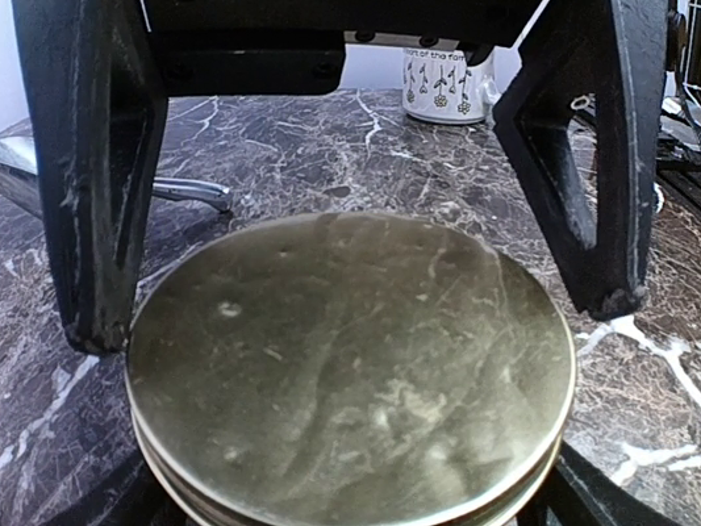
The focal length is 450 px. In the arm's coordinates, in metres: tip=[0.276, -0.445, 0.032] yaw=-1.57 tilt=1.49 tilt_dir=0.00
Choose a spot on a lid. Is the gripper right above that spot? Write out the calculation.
Lid: at (353, 370)
Going straight down, the gripper lands at: (350, 457)
Error right in the image ≈ 0.001 m
Error up in the image ≈ -0.006 m (as if seen from straight overhead; perspective puts the point's pixel above the landing spot)
Image right, in the arm's axes = (cos(yaw), sin(yaw)) = (cos(-1.57), sin(-1.57)) = (0.001, -1.000)
Image up, in the arm's axes = (-sin(yaw), cos(yaw)) = (1.000, 0.001)
Move = error right × image right + error up × image up = 0.001 × (0.001, -1.000) + (-0.006) × (1.000, 0.001) = (-0.006, -0.001) m
New position = tip + move = (0.276, -0.445) + (-0.006, -0.001) = (0.270, -0.446) m
Length of the move = √((-0.006)² + (-0.001)²) = 0.006 m
Lined up (within 0.02 m)? 0.006 < 0.02, so yes
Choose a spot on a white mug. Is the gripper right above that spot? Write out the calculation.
White mug: at (446, 91)
Going straight down, the gripper lands at: (350, 457)
Error right in the image ≈ 0.090 m
Error up in the image ≈ 0.329 m
Image right, in the arm's axes = (cos(yaw), sin(yaw)) = (cos(-1.57), sin(-1.57)) = (0.001, -1.000)
Image up, in the arm's axes = (-sin(yaw), cos(yaw)) = (1.000, 0.001)
Move = error right × image right + error up × image up = 0.090 × (0.001, -1.000) + 0.329 × (1.000, 0.001) = (0.329, -0.090) m
New position = tip + move = (0.276, -0.445) + (0.329, -0.090) = (0.605, -0.535) m
Length of the move = √(0.329² + (-0.090)²) = 0.341 m
Lined up (within 0.02 m)? 0.341 ≥ 0.02, so no
